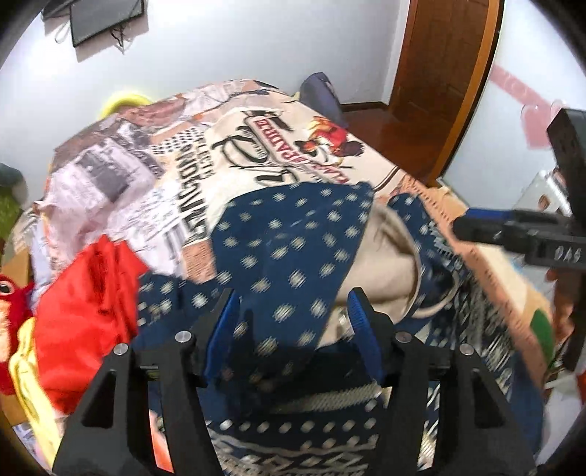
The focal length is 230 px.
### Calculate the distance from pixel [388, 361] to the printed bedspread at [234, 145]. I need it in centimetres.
Approximately 42.8 cm

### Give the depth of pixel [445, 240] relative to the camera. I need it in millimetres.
Approximately 247 mm

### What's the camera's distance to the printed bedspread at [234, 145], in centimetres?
Approximately 40.1 cm

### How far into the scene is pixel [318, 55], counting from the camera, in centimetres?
Approximately 117.1 cm

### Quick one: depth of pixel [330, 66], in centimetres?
Approximately 127.9 cm

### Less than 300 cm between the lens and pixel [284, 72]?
Yep

